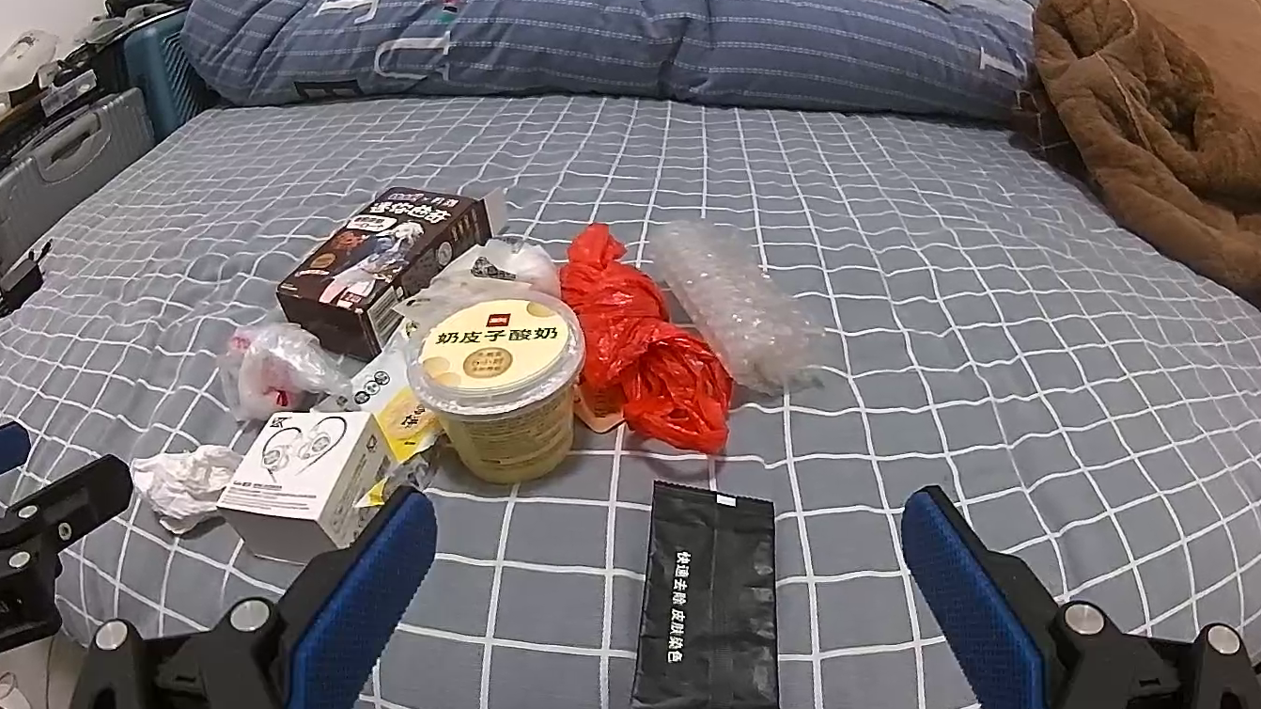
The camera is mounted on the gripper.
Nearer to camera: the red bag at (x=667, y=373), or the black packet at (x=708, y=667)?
black packet
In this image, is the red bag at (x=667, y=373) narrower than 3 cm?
no
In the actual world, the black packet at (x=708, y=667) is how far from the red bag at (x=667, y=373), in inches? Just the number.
6.4
